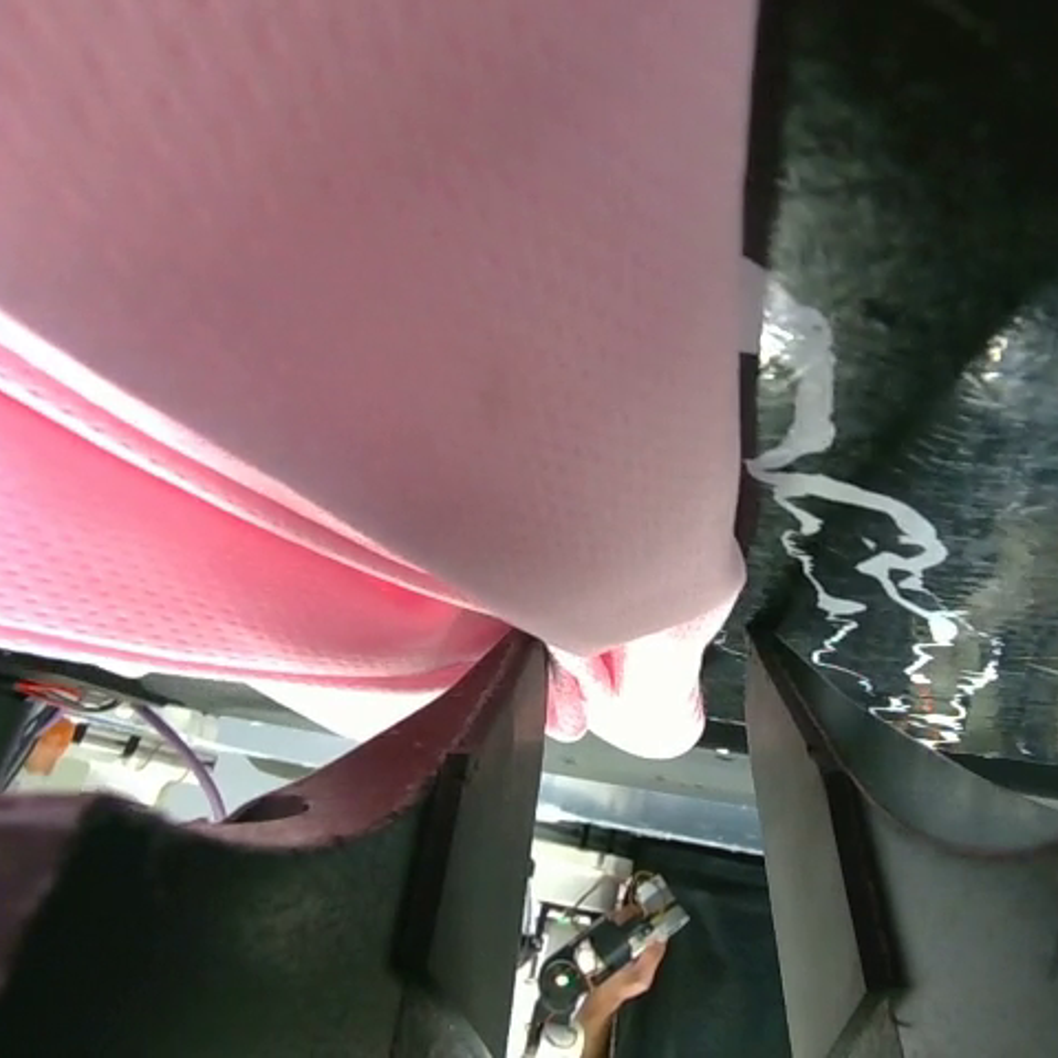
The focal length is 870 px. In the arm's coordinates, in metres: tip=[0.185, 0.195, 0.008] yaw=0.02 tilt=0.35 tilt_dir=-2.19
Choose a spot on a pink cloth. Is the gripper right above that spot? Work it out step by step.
Pink cloth: pixel (437, 221)
Going straight down, the gripper lands at: (644, 650)
Gap right in the picture ≈ -0.011 m
Gap up in the picture ≈ 0.101 m
Picture right, in the arm's axes = (cos(yaw), sin(yaw)) = (cos(0.02), sin(0.02)) = (1.000, 0.020)
Picture up, in the arm's axes = (-sin(yaw), cos(yaw)) = (-0.020, 1.000)
Move = gap right * picture right + gap up * picture up = -0.011 * (1.000, 0.020) + 0.101 * (-0.020, 1.000) = (-0.013, 0.101) m
New position = tip + move = (0.185, 0.195) + (-0.013, 0.101) = (0.172, 0.296) m
Length of the move = sqrt((-0.013)^2 + 0.101^2) = 0.102 m
Lined up (within 0.02 m)? 0.102 >= 0.02, so no
